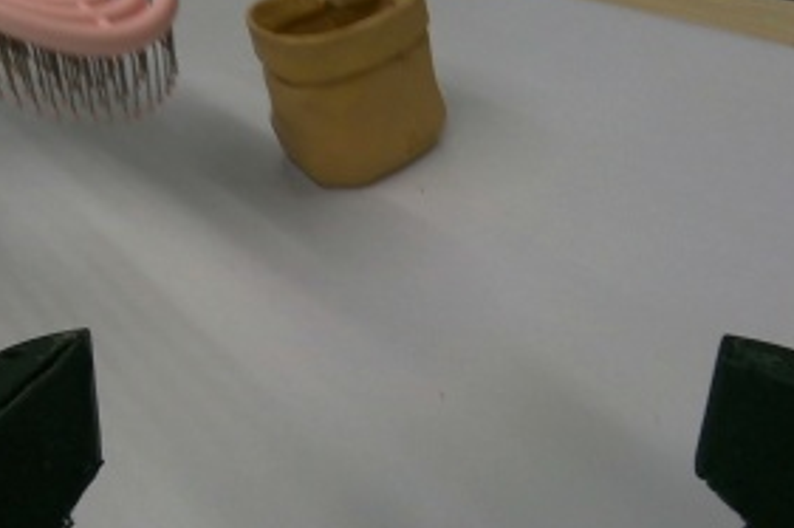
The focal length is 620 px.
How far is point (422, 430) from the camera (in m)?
0.21
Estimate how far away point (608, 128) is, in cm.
29.8
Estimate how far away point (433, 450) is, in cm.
20.3
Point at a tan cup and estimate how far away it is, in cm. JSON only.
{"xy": [346, 55], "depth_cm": 24.4}
